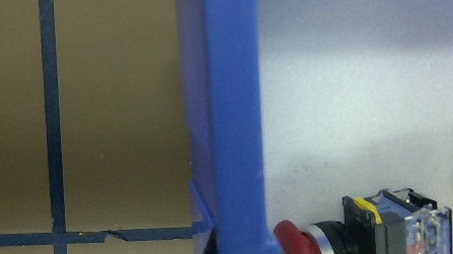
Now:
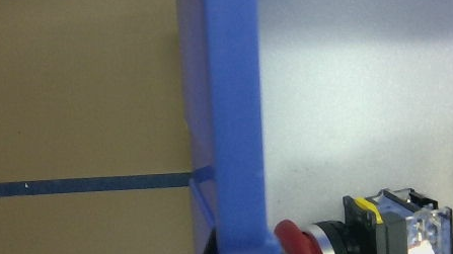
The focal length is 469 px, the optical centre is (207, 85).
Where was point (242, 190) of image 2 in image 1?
moved
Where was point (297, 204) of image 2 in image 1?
moved
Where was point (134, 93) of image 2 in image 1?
out of view
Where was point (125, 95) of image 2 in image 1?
out of view
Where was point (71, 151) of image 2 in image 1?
out of view
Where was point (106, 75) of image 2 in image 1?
out of view
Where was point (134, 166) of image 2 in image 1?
out of view
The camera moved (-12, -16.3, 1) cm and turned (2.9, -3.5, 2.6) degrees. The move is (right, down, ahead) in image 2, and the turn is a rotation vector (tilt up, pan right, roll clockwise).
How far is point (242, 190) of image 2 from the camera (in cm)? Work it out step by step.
Same point in image 1: it moved, so can't triangulate
Depth ≈ 9.5 cm
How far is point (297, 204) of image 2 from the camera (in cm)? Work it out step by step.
Same point in image 1: it moved, so can't triangulate
Depth ≈ 22.7 cm
